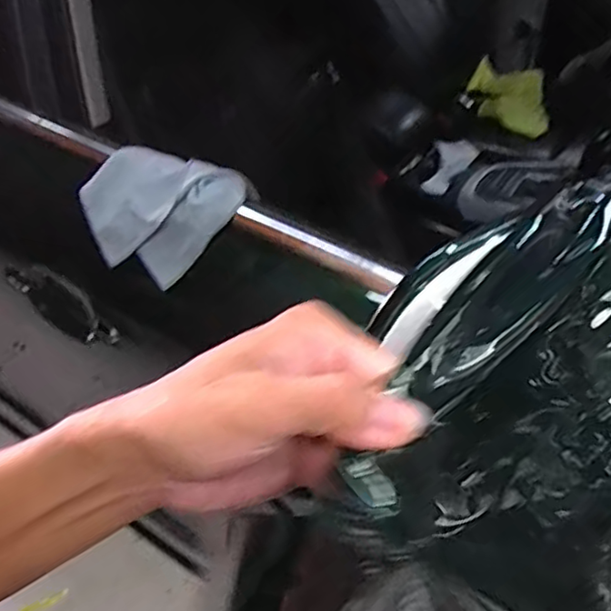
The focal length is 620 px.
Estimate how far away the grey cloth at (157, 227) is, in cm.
69.0
